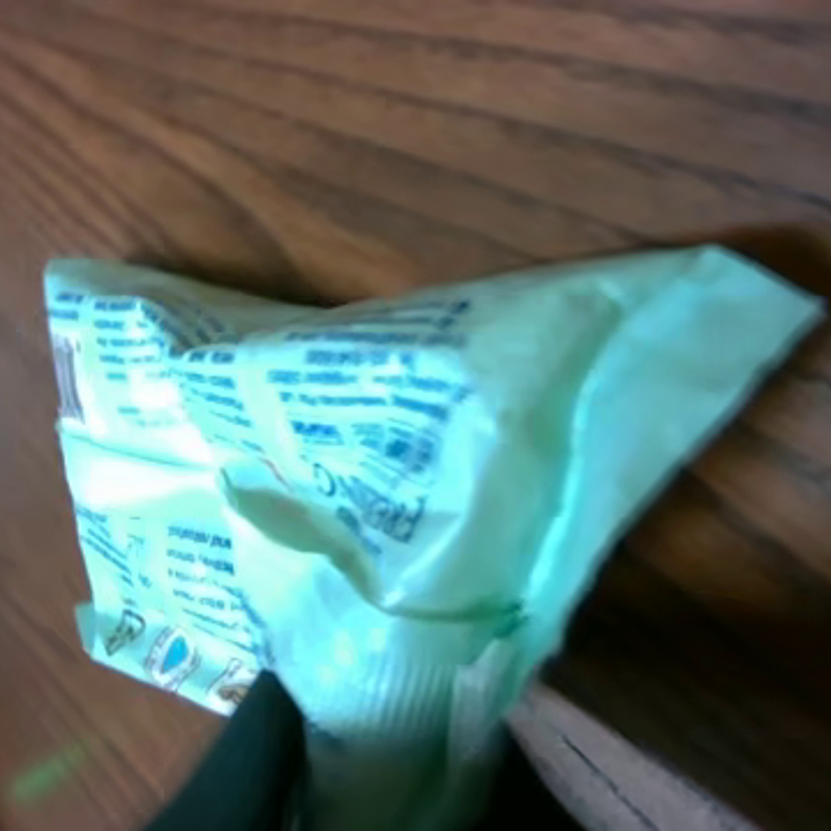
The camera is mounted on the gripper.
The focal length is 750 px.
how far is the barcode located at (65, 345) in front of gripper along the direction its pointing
Roughly 5.1 centimeters ahead of the tips.
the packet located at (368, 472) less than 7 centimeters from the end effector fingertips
Yes
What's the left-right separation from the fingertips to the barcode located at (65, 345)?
5.5 centimeters to the left or so.
